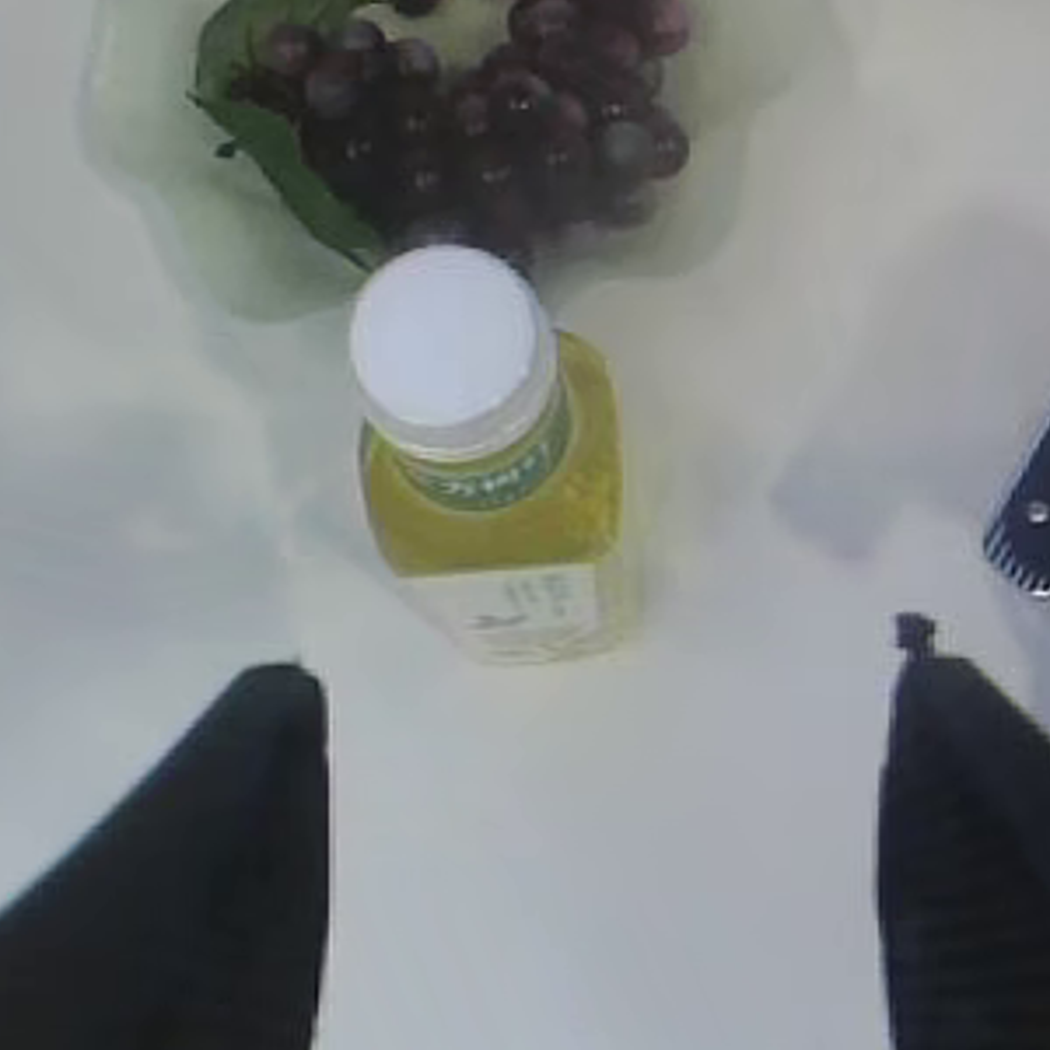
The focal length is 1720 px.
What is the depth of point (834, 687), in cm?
50.1
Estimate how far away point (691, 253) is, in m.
0.51
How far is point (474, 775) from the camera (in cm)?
50.2
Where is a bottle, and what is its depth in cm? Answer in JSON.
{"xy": [491, 425], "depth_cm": 33.2}
